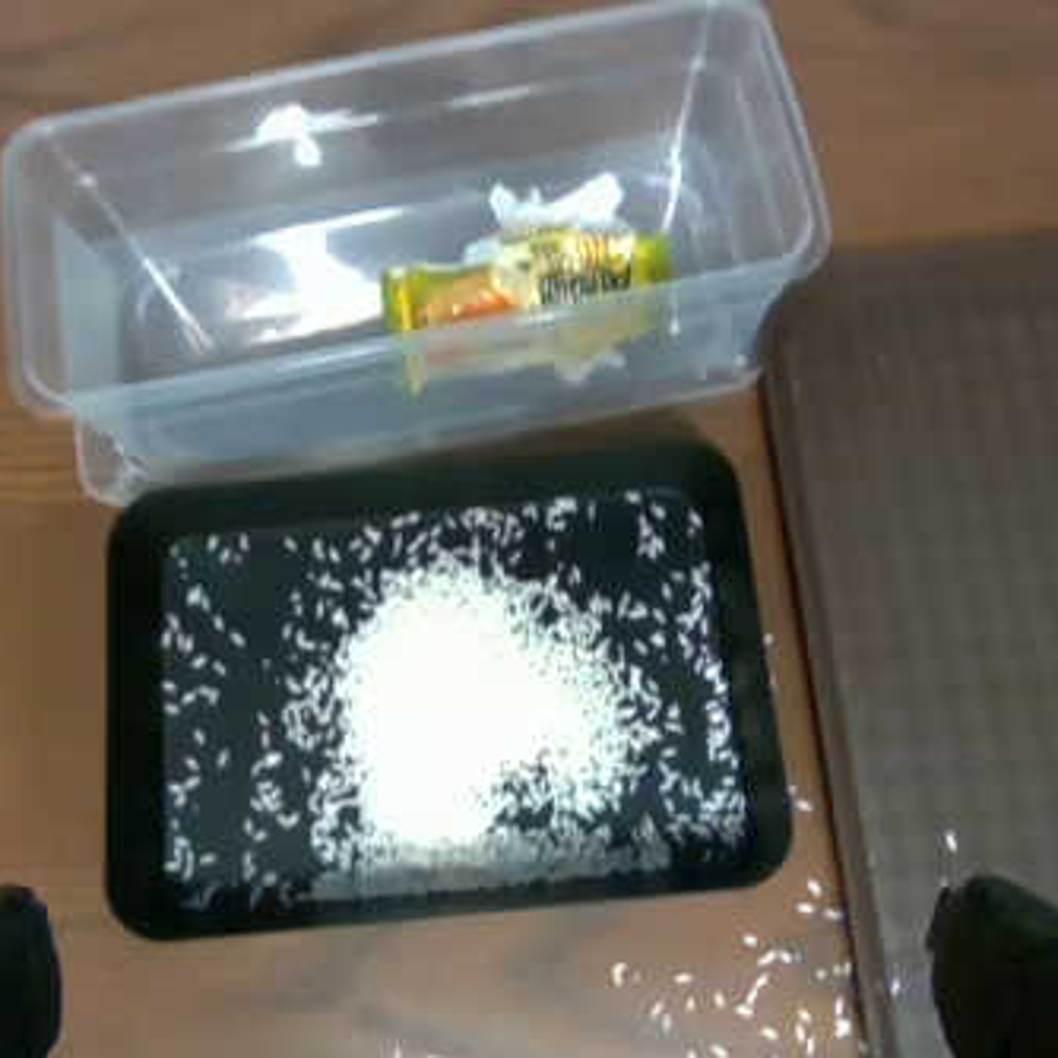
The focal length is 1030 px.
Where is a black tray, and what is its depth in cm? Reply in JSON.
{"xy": [277, 508], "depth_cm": 46.1}
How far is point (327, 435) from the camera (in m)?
0.436
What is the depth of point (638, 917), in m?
0.423
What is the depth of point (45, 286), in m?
0.420
